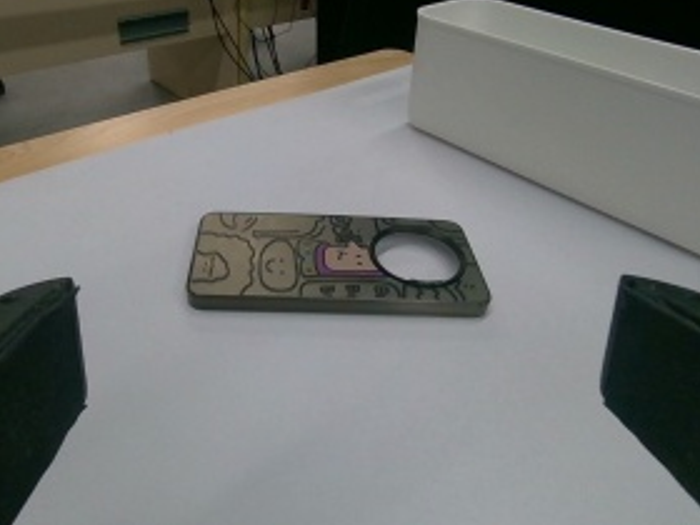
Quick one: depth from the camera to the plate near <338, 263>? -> Close to 30.5 cm.
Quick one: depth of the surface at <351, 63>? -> Close to 65.8 cm.
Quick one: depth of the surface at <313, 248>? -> Close to 31.4 cm.
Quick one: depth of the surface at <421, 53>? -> Close to 43.6 cm.
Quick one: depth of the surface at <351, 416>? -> Close to 24.2 cm.
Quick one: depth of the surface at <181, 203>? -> Close to 35.6 cm.
